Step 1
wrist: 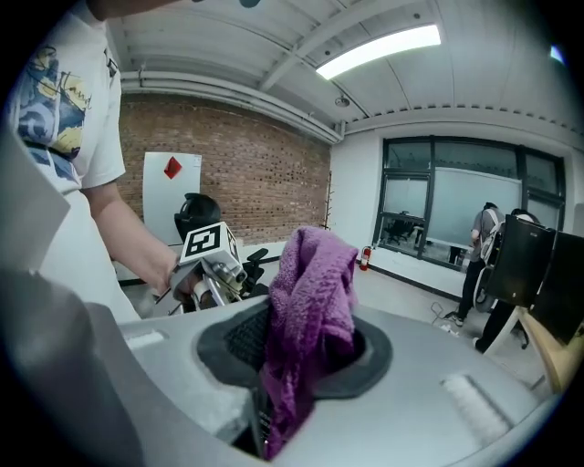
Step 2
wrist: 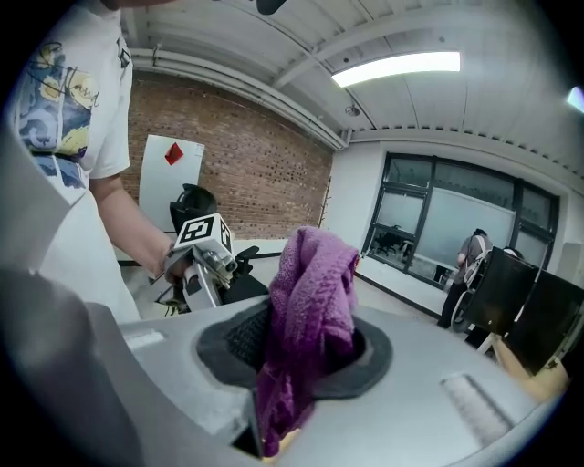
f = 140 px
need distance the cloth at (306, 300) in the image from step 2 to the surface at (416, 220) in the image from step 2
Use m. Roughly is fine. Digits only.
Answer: 2.7
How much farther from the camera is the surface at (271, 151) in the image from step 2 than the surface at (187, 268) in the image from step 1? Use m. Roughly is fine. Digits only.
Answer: 1.8
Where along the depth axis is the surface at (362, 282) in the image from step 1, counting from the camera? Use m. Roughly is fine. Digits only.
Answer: 1.9
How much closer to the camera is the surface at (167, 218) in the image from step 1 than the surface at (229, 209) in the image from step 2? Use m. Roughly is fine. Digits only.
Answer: 0.9
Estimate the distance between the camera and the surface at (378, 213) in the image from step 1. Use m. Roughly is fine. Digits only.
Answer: 2.3
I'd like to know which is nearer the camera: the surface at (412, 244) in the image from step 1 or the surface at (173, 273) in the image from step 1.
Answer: surface at (173, 273) in the image from step 1
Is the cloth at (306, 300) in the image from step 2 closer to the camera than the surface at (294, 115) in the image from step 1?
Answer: yes
